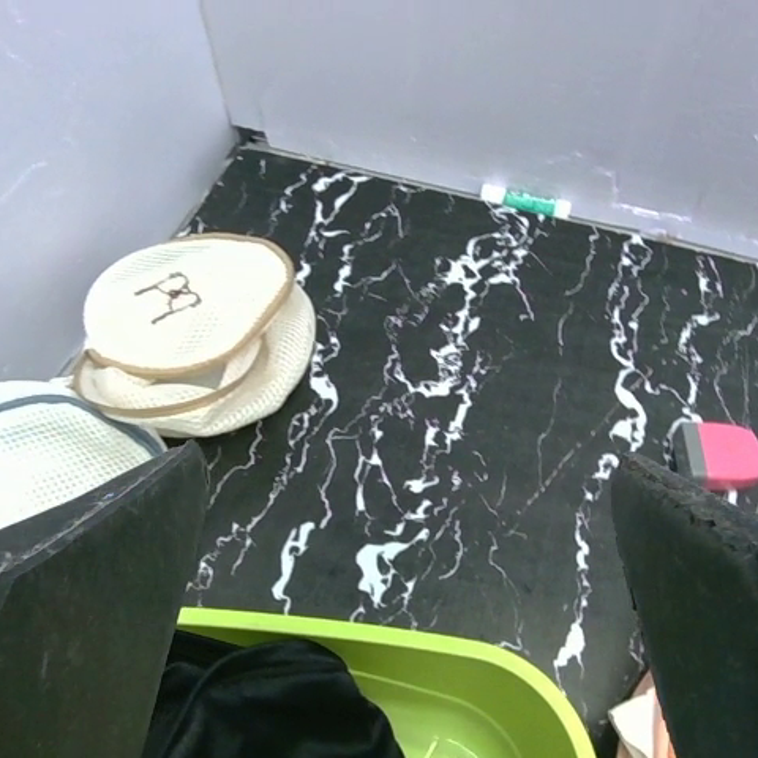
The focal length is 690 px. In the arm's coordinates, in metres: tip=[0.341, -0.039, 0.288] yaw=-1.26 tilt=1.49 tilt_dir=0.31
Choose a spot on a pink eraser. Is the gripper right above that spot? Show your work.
Pink eraser: pixel (717, 449)
Spot straight below the gripper: (402, 701)
Offset right in the image ≈ 0.206 m
Offset up in the image ≈ 0.153 m
Image right, in the arm's axes = (cos(yaw), sin(yaw)) = (cos(-1.26), sin(-1.26)) = (0.306, -0.952)
Image up, in the arm's axes = (-sin(yaw), cos(yaw)) = (0.952, 0.306)
Move = offset right * image right + offset up * image up = 0.206 * (0.306, -0.952) + 0.153 * (0.952, 0.306) = (0.209, -0.149) m
New position = tip + move = (0.341, -0.039) + (0.209, -0.149) = (0.550, -0.188) m
Distance to move = sqrt(0.209^2 + (-0.149)^2) = 0.257 m
Lined up (within 0.02 m)? 0.257 >= 0.02, so no
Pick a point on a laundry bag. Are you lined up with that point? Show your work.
Laundry bag: pixel (191, 367)
Spot straight below the gripper: (402, 701)
Offset right in the image ≈ -0.139 m
Offset up in the image ≈ 0.193 m
Image right, in the arm's axes = (cos(yaw), sin(yaw)) = (cos(-1.26), sin(-1.26)) = (0.306, -0.952)
Image up, in the arm's axes = (-sin(yaw), cos(yaw)) = (0.952, 0.306)
Move = offset right * image right + offset up * image up = -0.139 * (0.306, -0.952) + 0.193 * (0.952, 0.306) = (0.141, 0.191) m
New position = tip + move = (0.341, -0.039) + (0.141, 0.191) = (0.482, 0.152) m
Distance to move = sqrt(0.141^2 + 0.191^2) = 0.237 m
Lined up (within 0.02 m)? 0.237 >= 0.02, so no
